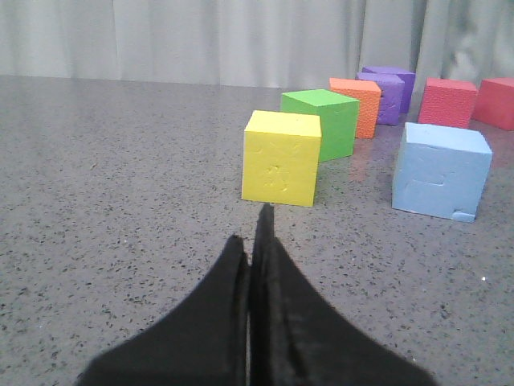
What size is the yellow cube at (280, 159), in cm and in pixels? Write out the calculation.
Actual span: about 8.0 cm
Edge pixels: (277, 201), (284, 112)
Apparent span = sqrt((284 - 277)^2 + (201 - 112)^2) = 89 px
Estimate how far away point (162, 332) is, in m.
0.067
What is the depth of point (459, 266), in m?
0.262
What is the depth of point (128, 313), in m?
0.210
